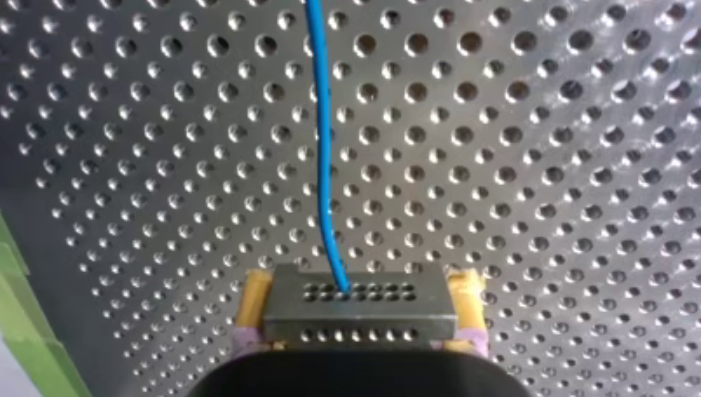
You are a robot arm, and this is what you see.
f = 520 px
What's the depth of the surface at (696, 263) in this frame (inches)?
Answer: 9.8 inches
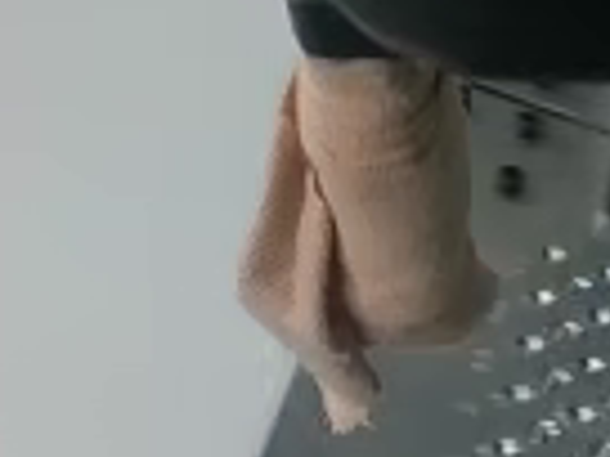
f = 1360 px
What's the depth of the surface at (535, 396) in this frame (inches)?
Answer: 15.7 inches
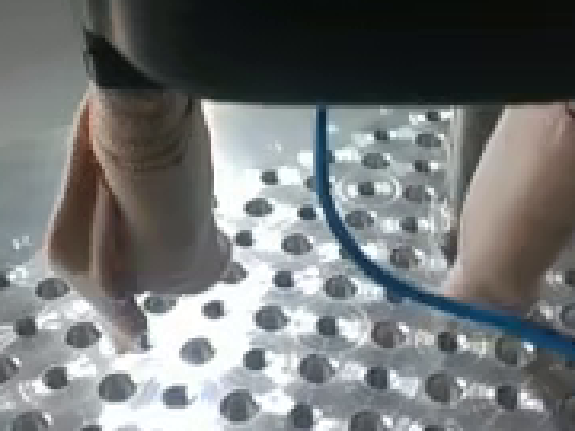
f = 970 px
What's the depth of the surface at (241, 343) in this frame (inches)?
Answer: 9.0 inches
